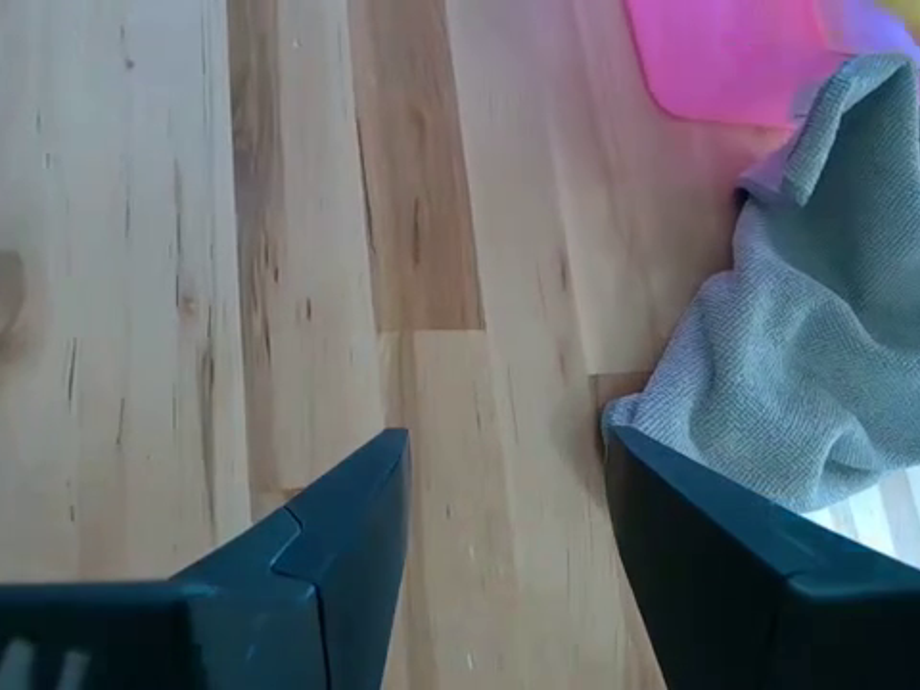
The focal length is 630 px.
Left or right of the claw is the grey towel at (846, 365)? right
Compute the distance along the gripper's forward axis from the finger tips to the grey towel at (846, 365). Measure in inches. around 6.3 in
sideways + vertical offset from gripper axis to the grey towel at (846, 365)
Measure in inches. right: 6.5 in, down: 1.9 in
